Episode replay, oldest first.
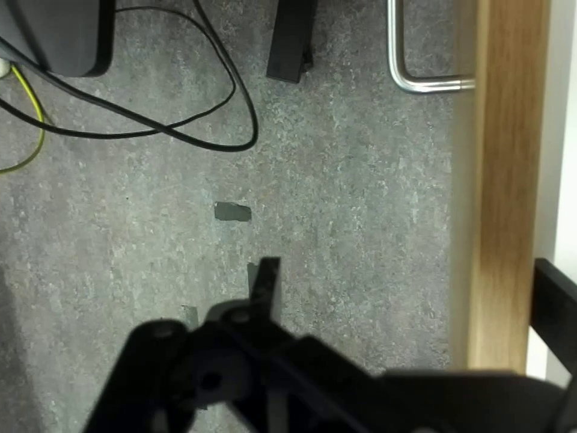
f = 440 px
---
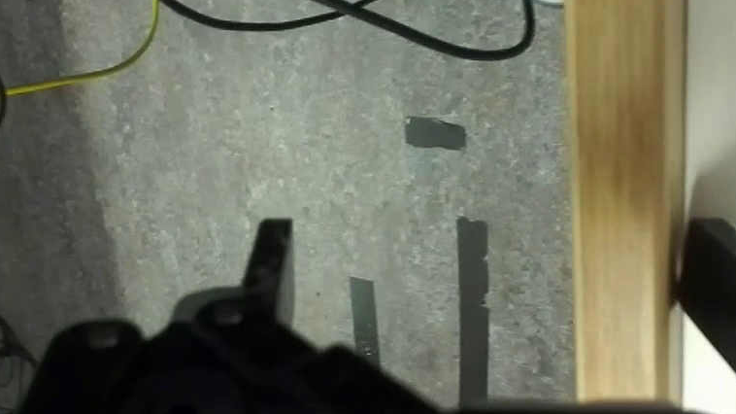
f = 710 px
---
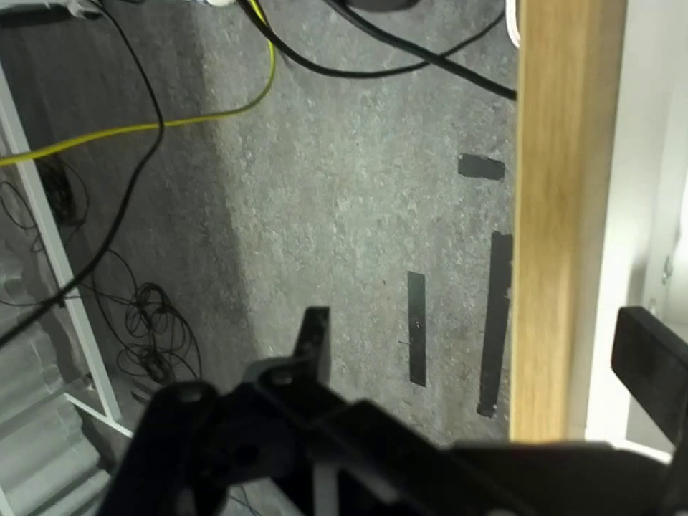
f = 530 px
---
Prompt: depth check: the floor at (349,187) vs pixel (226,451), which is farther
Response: floor at (349,187)

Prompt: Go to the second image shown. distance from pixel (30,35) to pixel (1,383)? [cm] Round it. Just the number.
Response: 108

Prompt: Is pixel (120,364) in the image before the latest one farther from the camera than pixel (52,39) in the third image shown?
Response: No

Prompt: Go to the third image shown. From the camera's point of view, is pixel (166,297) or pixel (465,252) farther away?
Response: pixel (166,297)

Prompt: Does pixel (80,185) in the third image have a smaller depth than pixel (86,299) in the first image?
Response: No

